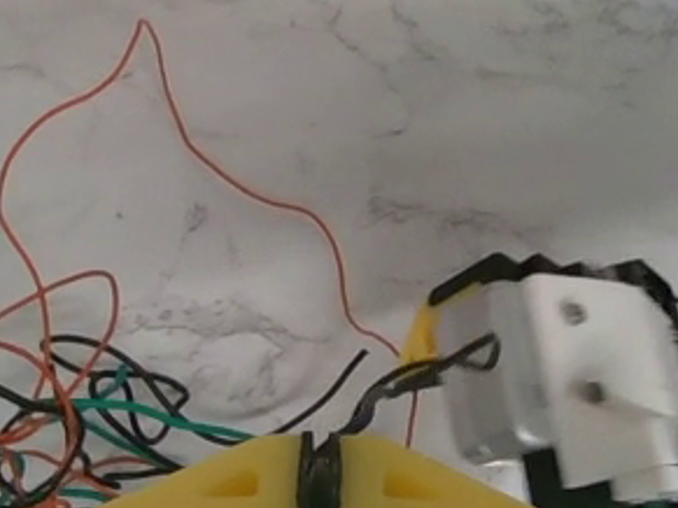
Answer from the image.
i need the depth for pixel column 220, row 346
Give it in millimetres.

385 mm from the camera.

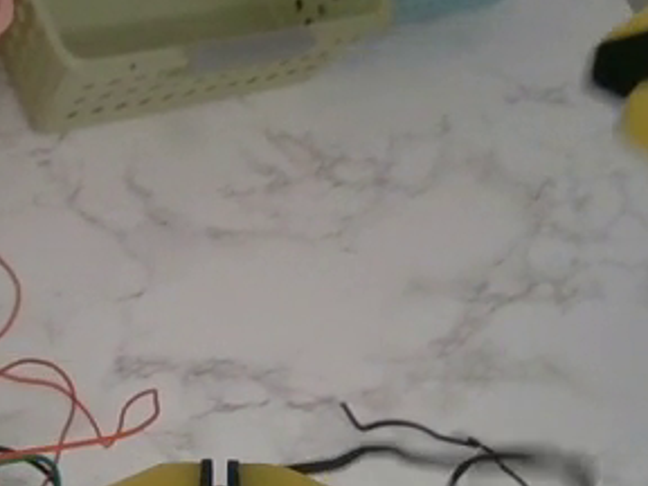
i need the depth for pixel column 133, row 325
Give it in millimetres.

445 mm from the camera.

